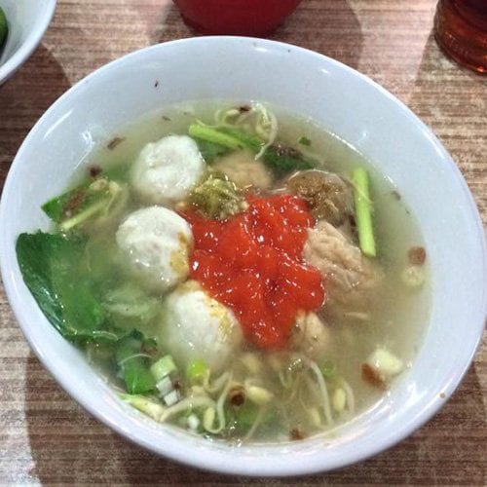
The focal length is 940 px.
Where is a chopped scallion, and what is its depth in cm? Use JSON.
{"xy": [363, 211], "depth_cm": 40.0}
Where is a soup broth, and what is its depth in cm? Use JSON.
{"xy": [207, 311], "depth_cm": 35.6}
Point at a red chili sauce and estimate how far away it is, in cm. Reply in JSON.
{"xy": [258, 266], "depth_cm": 36.9}
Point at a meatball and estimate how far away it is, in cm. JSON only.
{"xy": [342, 271], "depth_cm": 37.6}
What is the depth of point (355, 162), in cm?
41.4
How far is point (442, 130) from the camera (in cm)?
45.6
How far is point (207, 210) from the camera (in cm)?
39.0
